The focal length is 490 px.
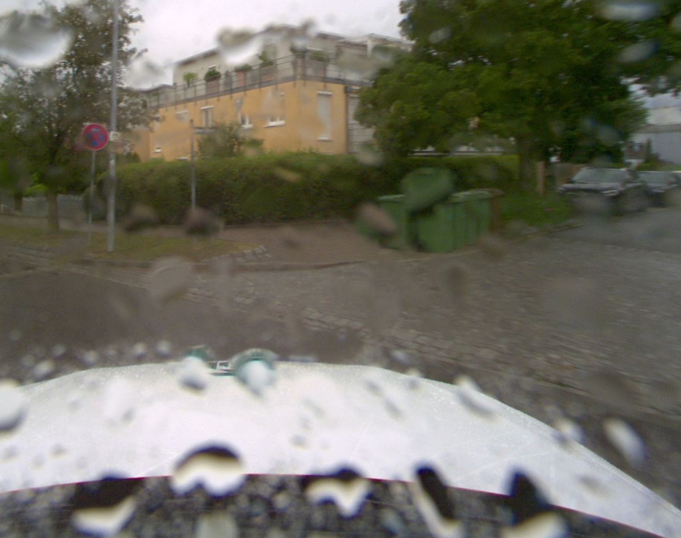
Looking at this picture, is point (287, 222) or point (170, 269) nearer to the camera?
point (170, 269)

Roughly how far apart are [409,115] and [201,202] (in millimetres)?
7460

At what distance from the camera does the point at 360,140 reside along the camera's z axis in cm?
2380

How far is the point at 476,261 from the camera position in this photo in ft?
30.6

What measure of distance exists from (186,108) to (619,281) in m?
24.4

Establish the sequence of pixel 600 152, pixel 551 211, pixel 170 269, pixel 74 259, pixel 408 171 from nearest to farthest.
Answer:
pixel 170 269, pixel 74 259, pixel 551 211, pixel 408 171, pixel 600 152

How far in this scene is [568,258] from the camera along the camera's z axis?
32.5 feet

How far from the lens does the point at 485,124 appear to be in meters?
11.6

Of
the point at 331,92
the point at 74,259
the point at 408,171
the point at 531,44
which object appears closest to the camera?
the point at 74,259

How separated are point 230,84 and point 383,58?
12.5 meters

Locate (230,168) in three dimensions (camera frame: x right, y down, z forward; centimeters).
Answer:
(-350, -306, 1520)

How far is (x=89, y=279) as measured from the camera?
23.8 feet

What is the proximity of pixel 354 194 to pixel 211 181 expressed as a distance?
458 centimetres

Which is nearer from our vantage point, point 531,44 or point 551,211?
point 531,44

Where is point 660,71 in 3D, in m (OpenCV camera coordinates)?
(7.03, -4.52, 12.59)

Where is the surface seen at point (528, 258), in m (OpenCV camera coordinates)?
(3.12, -0.27, 9.75)

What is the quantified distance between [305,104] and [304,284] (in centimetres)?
1539

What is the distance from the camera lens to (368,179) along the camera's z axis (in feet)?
50.0

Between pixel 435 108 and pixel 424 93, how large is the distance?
0.58 m

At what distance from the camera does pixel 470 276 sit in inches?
311

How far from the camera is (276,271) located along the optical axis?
7951mm

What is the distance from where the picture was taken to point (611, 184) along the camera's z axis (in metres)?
18.5

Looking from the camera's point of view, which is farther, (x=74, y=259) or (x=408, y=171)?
(x=408, y=171)
